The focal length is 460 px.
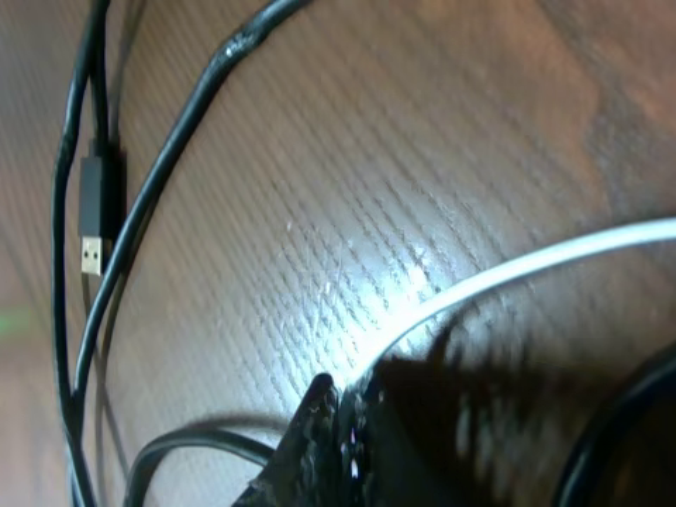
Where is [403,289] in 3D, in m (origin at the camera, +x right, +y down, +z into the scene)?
(0.013, 0.007, 0.093)

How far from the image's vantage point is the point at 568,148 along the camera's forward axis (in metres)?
0.07

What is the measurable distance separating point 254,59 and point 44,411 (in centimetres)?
17.4

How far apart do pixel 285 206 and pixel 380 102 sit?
3.4 cm

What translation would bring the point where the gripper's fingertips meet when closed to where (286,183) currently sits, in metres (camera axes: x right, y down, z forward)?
(-0.012, -0.051, 0.015)

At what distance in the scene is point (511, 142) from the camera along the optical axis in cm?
8.0

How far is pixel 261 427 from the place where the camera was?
118 mm

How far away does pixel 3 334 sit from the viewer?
216 mm

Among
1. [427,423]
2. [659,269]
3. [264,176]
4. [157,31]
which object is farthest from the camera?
[157,31]

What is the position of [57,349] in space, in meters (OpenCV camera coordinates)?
(-0.108, 0.037, 0.176)

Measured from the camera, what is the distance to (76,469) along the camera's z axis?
17.1 centimetres

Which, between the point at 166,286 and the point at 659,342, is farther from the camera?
the point at 166,286

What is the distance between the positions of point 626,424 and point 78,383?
0.17 metres

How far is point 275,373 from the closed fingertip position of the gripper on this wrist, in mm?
25

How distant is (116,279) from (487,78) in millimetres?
131

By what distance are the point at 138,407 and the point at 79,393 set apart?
0.125ft

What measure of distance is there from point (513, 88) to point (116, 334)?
0.14m

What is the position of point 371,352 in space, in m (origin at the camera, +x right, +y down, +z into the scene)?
(0.007, 0.021, 0.098)

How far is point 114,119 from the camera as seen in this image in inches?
6.04

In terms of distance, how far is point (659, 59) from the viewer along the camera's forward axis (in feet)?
0.22

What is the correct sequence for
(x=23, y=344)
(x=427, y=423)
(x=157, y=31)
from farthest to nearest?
(x=23, y=344) > (x=157, y=31) > (x=427, y=423)

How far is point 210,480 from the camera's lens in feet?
0.43

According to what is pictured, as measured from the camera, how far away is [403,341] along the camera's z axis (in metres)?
0.09

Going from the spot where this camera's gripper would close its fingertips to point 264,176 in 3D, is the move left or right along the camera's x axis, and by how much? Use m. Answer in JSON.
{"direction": "left", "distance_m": 0.019}

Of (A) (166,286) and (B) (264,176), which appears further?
(A) (166,286)

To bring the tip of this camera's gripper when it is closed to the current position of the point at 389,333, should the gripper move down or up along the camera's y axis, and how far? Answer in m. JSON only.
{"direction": "up", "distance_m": 0.018}

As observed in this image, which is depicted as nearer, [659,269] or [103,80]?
[659,269]
